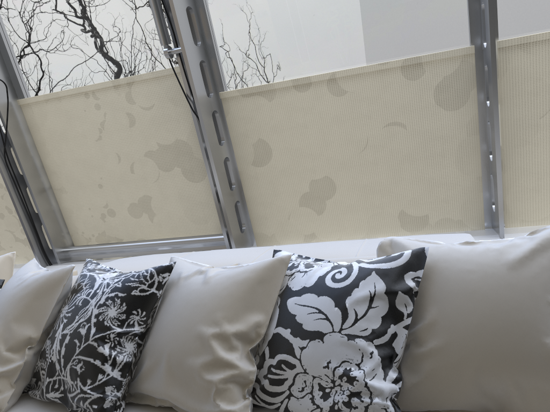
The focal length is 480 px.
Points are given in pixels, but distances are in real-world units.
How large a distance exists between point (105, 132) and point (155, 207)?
598mm

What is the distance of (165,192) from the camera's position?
3.25 meters

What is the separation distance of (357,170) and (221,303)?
1575 millimetres

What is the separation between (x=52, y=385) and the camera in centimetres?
164

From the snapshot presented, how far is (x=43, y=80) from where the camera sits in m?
3.23

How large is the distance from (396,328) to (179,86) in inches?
83.4

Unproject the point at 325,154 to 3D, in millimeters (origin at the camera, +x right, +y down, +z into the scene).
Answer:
(302, -308, 2861)

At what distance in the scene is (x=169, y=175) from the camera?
3189mm

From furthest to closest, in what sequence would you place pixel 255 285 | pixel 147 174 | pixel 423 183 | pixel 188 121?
pixel 147 174 > pixel 188 121 > pixel 423 183 > pixel 255 285

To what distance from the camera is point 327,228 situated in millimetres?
3042

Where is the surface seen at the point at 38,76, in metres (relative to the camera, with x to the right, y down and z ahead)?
(-1.61, -0.88, 3.23)

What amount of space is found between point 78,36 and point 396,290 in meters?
2.67

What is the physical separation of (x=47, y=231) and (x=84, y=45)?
1.34 metres

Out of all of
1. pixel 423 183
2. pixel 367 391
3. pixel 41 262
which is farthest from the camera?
pixel 41 262

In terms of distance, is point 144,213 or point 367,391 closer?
point 367,391

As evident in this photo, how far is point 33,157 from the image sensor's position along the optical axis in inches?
133

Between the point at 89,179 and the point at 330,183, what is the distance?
1708mm

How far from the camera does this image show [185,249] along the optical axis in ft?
10.8

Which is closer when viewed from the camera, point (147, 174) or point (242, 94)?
point (242, 94)

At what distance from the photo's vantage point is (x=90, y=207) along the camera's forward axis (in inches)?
136

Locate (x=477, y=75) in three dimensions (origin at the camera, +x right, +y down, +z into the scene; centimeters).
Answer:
(107, -69, 252)

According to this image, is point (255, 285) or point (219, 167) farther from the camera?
point (219, 167)

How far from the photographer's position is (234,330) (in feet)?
4.82
